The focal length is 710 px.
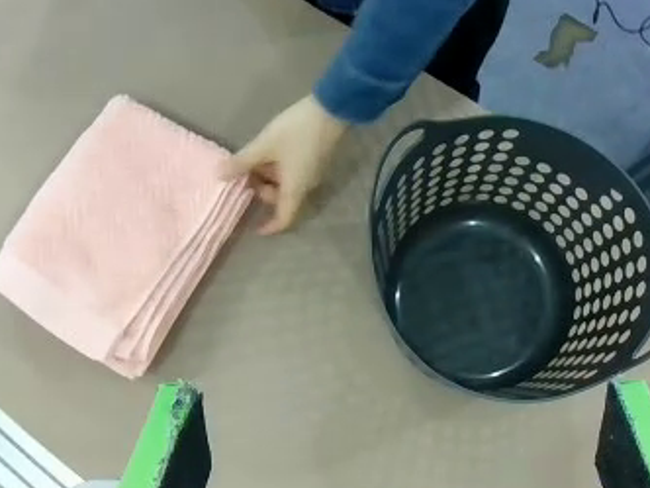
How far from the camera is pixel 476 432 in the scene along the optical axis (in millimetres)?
706

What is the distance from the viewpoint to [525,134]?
61.5 centimetres

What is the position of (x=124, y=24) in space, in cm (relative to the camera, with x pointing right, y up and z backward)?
(-25.6, 27.3, -83.9)

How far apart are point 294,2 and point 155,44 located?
179 mm

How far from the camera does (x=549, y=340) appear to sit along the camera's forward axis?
0.713 m

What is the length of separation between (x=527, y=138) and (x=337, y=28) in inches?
12.64

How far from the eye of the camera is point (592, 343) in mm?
620

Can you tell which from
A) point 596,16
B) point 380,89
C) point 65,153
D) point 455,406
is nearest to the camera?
point 380,89

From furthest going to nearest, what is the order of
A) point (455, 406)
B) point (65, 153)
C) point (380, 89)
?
point (65, 153) > point (455, 406) > point (380, 89)

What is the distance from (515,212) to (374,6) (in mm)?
263

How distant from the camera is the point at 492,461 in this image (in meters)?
0.698

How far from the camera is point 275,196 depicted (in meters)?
0.769

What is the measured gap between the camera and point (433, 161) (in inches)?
25.58

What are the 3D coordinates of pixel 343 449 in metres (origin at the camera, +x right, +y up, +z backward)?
(0.017, -0.210, -0.703)

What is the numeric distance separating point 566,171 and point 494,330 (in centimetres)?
19.1

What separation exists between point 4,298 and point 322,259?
363 millimetres

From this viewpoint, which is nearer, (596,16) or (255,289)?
(255,289)

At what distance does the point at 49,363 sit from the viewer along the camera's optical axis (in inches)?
28.64

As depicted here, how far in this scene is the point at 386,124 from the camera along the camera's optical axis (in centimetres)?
80.0

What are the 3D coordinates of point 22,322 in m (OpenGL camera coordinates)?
(-0.338, -0.089, -0.740)

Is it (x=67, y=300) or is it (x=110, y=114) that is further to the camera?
(x=110, y=114)

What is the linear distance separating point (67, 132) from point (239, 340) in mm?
325

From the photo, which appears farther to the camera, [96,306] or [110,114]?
[110,114]
